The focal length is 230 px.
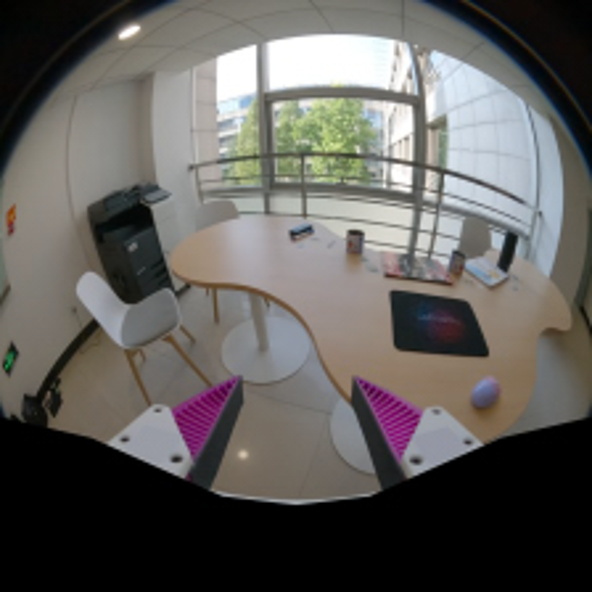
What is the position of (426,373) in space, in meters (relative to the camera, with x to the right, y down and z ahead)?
(0.288, 0.174, 0.431)

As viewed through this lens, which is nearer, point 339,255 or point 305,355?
point 339,255

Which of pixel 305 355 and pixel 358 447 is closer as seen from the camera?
pixel 358 447

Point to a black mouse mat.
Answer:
(437,323)

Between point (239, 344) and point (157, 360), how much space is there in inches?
25.15

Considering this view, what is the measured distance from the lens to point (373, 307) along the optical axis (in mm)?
626

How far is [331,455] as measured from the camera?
2.971 ft

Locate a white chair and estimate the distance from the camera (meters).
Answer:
[133, 313], 1.102 meters

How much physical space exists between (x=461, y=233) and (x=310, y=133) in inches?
64.05

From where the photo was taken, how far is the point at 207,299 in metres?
2.000

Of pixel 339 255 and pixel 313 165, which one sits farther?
pixel 313 165

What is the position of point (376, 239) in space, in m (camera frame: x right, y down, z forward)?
(0.807, -0.564, 2.189)

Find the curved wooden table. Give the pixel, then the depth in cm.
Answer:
[305,278], 76.3 cm

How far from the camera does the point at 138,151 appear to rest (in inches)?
63.18

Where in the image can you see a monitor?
[508,249]

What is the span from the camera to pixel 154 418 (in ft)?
0.270

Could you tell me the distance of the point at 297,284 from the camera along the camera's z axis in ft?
2.427

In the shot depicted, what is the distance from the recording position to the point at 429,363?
45.2cm

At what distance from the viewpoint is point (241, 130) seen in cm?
201.9

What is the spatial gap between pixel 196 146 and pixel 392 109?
220.0cm

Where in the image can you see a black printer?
[128,244]

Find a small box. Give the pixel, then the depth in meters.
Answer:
(416, 265), 0.817 meters

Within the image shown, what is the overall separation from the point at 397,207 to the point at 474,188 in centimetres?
89.9
